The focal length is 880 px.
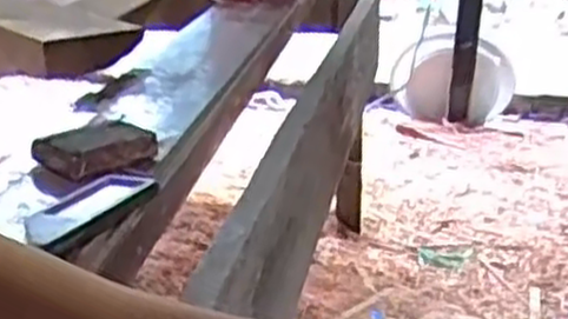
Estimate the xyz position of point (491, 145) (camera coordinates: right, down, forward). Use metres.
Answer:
(0.551, -0.038, 2.309)

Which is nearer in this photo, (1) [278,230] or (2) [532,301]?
(1) [278,230]

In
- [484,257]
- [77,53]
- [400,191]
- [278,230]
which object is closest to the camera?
[278,230]

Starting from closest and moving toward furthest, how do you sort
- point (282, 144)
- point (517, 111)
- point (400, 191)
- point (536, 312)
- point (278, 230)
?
point (278, 230), point (282, 144), point (536, 312), point (400, 191), point (517, 111)

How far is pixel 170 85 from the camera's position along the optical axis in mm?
859

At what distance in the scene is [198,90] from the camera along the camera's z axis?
0.882m

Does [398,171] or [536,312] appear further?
[398,171]

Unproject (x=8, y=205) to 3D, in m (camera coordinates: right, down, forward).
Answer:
(-0.179, 0.030, 0.573)

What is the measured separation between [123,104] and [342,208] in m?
1.033

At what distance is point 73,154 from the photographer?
0.611 meters

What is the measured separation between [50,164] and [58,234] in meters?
0.132

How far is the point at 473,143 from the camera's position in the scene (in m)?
2.344

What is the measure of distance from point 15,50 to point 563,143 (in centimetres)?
177.0

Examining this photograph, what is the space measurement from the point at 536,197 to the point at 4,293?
1.881 meters

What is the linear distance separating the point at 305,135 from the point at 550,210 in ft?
4.055

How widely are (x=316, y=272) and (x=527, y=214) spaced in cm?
59.3

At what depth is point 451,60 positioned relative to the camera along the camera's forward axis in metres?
2.372

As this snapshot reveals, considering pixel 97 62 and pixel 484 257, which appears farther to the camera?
pixel 484 257

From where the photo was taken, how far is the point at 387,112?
98.97 inches

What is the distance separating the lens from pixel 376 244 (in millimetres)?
1791

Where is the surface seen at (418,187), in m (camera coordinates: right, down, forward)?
(0.320, 0.067, 2.075)

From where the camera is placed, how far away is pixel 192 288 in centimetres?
57.5

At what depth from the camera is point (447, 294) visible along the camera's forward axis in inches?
63.20
